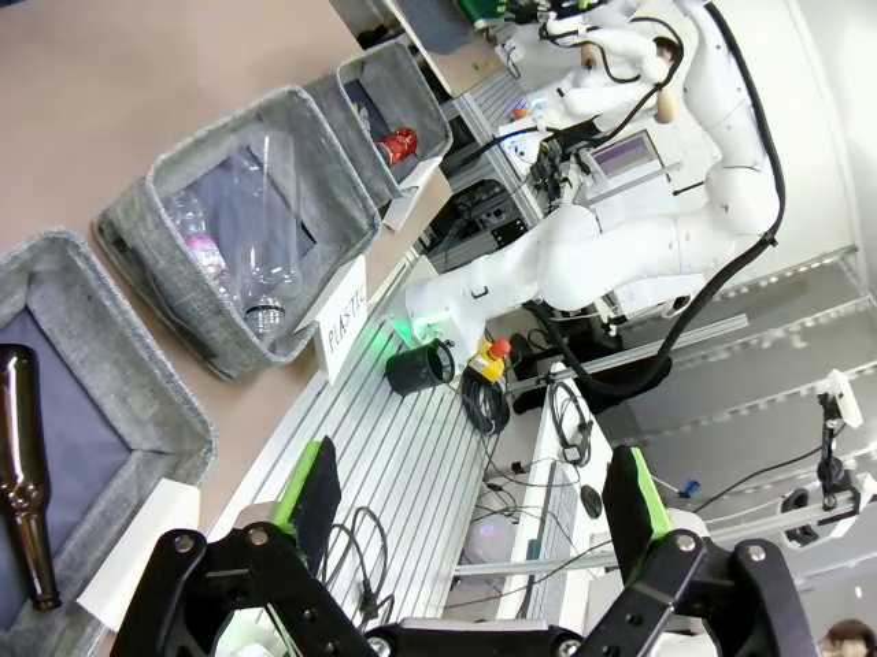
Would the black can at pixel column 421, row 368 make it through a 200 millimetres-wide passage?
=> yes
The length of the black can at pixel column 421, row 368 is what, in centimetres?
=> 12.2 centimetres
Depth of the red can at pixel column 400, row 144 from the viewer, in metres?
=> 0.827 metres
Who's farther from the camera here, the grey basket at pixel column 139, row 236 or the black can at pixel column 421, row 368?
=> the black can
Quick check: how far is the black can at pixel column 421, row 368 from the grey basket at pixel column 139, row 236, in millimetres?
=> 591 millimetres
